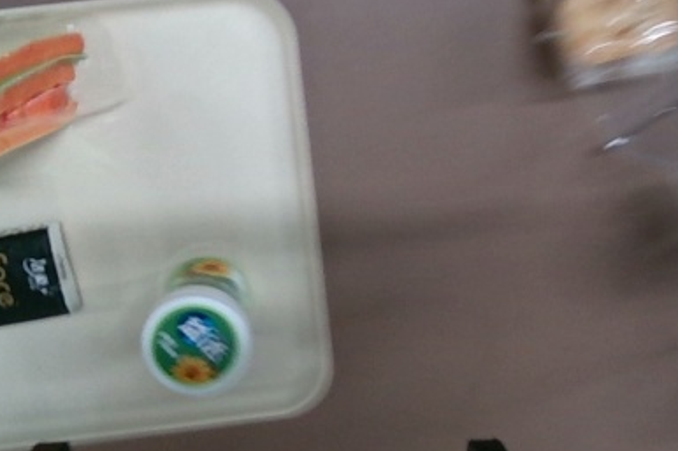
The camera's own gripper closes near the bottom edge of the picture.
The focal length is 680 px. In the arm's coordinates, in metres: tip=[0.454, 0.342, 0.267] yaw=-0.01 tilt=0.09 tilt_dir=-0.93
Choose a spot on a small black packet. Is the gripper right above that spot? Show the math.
Small black packet: pixel (13, 276)
Going straight down, the gripper lands at: (281, 216)
Offset right in the picture ≈ -0.153 m
Offset up in the picture ≈ -0.024 m
Picture right, in the arm's axes = (cos(yaw), sin(yaw)) = (cos(-0.01), sin(-0.01)) = (1.000, -0.010)
Picture up, in the arm's axes = (-sin(yaw), cos(yaw)) = (0.010, 1.000)
Move = offset right × picture right + offset up × picture up = -0.153 × (1.000, -0.010) + (-0.024) × (0.010, 1.000) = (-0.153, -0.022) m
New position = tip + move = (0.454, 0.342) + (-0.153, -0.022) = (0.301, 0.320) m
Length of the move = √((-0.153)² + (-0.022)²) = 0.155 m
Lined up (within 0.02 m)? 0.155 ≥ 0.02, so no
